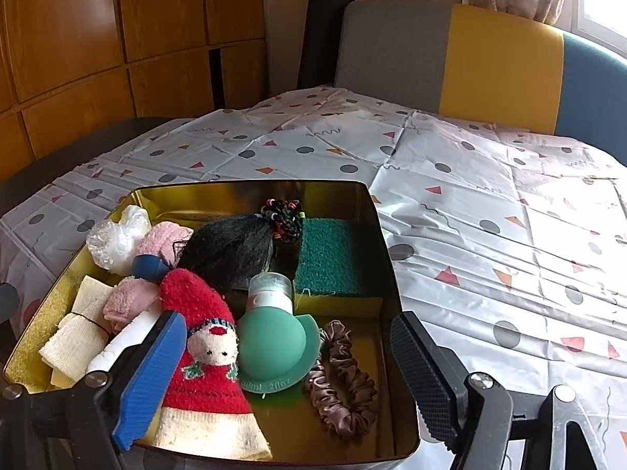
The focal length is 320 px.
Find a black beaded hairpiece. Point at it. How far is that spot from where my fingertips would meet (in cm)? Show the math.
Where the fingertips would meet: at (289, 315), depth ≈ 12.9 cm
Black beaded hairpiece: at (227, 250), depth ≈ 24.0 cm
Forward = object depth - fingertip depth = 24.0 - 12.9 = 11.1 cm
Right of the fingertips ≈ -4.6 cm
Down from the fingertips ≈ -1.9 cm
Total distance = √(forward² + right² + down²) = √(11.1² + (-4.6)² + (-1.9)²) = 12.2 cm
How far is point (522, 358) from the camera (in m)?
0.20
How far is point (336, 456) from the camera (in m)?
0.16
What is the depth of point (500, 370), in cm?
19.6
